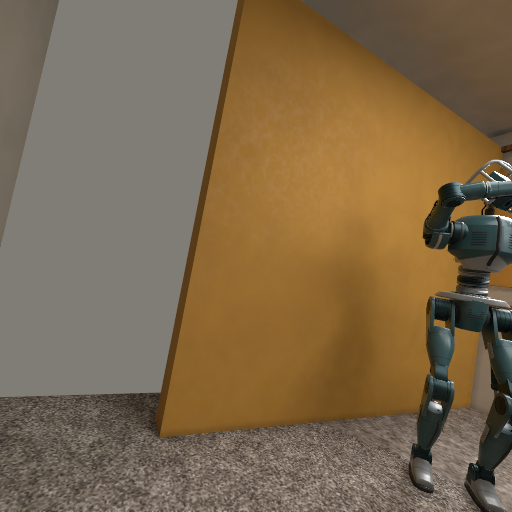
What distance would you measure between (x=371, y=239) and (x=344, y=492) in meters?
1.373

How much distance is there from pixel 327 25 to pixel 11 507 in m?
2.580

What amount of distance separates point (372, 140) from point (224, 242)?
125.3 cm

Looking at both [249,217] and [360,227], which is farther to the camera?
[360,227]

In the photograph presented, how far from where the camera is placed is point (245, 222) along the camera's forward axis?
146.0 cm

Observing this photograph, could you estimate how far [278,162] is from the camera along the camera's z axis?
60.58 inches

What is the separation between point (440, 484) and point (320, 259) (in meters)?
1.231

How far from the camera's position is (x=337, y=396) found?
5.825 feet

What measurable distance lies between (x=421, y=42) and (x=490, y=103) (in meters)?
0.958

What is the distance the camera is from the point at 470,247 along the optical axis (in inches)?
50.75

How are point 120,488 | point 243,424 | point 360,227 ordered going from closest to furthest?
point 120,488 < point 243,424 < point 360,227

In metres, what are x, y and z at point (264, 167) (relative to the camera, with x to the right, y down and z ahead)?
(0.046, -0.478, 1.501)

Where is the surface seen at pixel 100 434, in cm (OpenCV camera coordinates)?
(-69.7, 80.0, 124.5)

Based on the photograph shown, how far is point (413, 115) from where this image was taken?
6.664ft

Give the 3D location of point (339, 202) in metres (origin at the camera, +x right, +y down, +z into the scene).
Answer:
(0.523, -0.335, 1.741)

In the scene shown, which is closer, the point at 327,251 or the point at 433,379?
the point at 433,379

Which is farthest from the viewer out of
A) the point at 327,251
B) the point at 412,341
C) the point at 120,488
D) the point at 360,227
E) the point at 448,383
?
the point at 412,341

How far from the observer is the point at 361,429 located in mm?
1720

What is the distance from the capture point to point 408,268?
2.051 metres

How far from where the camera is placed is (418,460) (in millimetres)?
1348

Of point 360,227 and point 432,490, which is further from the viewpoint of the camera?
point 360,227

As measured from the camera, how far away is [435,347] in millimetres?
1311

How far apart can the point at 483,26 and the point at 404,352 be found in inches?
85.81
